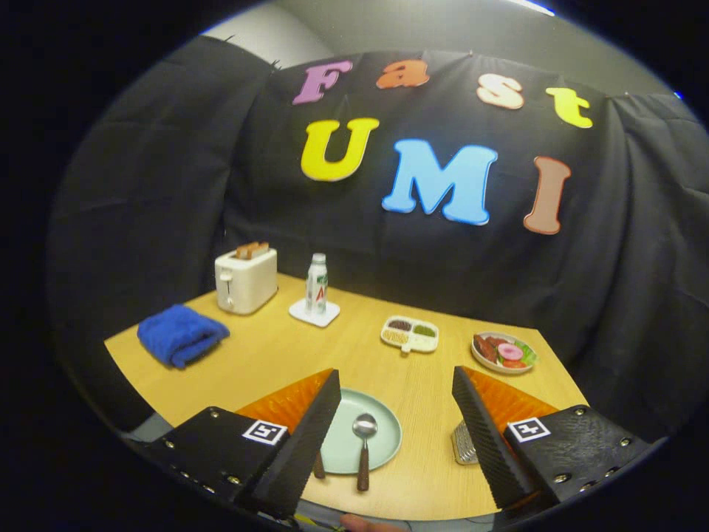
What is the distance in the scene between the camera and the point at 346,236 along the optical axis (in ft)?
2.927

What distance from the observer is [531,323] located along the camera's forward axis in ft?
2.308

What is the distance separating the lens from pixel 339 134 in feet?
2.669

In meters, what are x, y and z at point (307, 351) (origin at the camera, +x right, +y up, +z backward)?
(-0.118, -0.230, -0.539)

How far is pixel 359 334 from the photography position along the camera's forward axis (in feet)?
2.108

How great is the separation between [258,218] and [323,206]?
350 millimetres

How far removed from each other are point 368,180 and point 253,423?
0.858 metres

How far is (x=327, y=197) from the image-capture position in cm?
88.7

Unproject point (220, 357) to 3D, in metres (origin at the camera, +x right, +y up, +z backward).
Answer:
(-0.314, -0.227, -0.452)

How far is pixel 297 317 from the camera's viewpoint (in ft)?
2.265

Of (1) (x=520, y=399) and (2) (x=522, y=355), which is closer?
(1) (x=520, y=399)

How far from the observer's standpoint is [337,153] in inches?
32.81

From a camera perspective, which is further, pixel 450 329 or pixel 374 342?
pixel 450 329

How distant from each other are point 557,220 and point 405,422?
2.711ft

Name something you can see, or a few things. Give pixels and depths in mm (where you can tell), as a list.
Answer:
- wire cutlery holder [464, 442]
- bottle [317, 284]: 682 mm
- fork [319, 468]
- pale green plate [388, 433]: 292 mm
- wooden table [269, 355]: 499 mm
- toaster [246, 280]: 638 mm

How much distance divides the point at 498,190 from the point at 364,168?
471mm

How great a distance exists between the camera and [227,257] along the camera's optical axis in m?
0.690

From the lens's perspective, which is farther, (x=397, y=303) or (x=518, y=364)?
(x=397, y=303)
